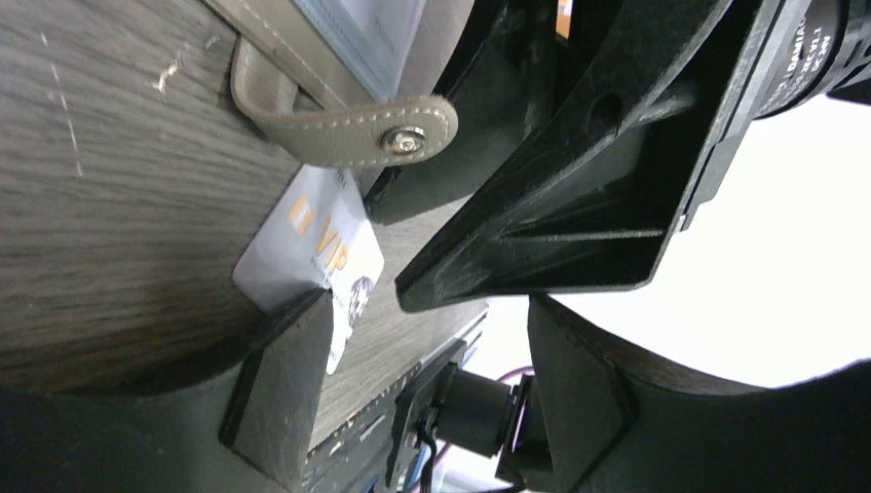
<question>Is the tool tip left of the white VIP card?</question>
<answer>no</answer>
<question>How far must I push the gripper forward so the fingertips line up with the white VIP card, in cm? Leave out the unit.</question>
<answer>0.6</answer>
